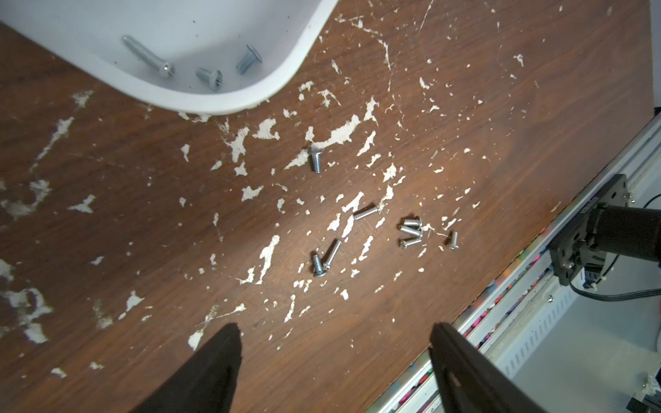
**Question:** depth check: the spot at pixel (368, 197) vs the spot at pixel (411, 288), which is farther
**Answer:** spot at pixel (411, 288)

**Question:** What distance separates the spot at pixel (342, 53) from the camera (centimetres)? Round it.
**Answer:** 17

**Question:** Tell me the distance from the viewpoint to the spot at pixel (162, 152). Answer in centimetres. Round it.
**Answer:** 13

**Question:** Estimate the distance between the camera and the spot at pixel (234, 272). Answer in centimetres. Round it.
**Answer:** 16

